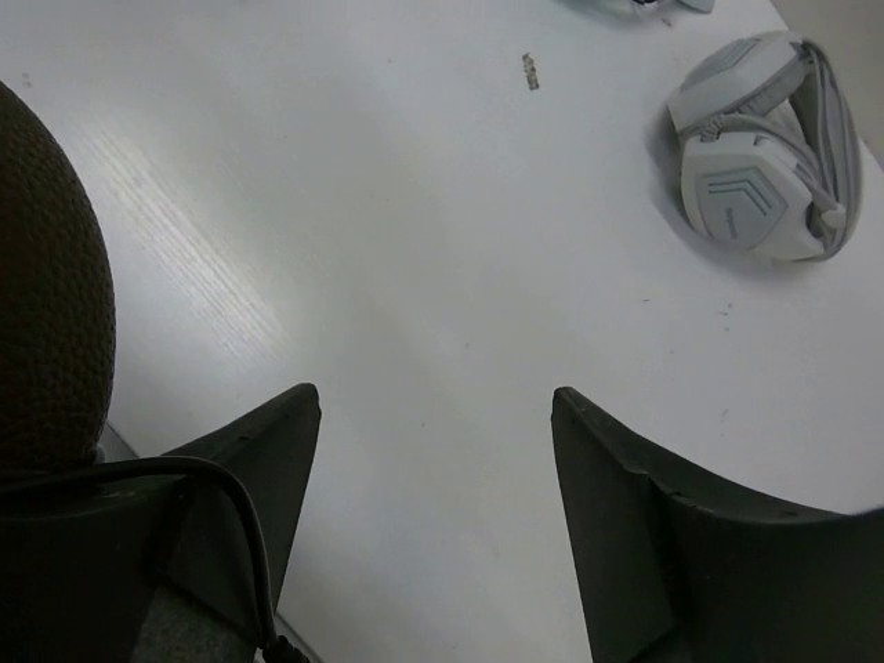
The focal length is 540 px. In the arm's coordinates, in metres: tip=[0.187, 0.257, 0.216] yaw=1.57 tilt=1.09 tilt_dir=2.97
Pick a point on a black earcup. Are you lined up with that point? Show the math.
Black earcup: pixel (57, 289)
Spot straight below the gripper: (344, 415)
Offset right in the picture: about -0.071 m
Offset up in the picture: about 0.009 m
Picture right, in the arm's axes = (cos(yaw), sin(yaw)) = (cos(1.57), sin(1.57)) = (0.001, 1.000)
Picture up, in the arm's axes = (-sin(yaw), cos(yaw)) = (-1.000, 0.001)
Move = offset right * picture right + offset up * picture up = -0.071 * (0.001, 1.000) + 0.009 * (-1.000, 0.001) = (-0.009, -0.071) m
New position = tip + move = (0.187, 0.257) + (-0.009, -0.071) = (0.178, 0.186) m
Distance to move = sqrt((-0.009)^2 + (-0.071)^2) = 0.072 m
Lined up (within 0.02 m)? 0.072 >= 0.02, so no
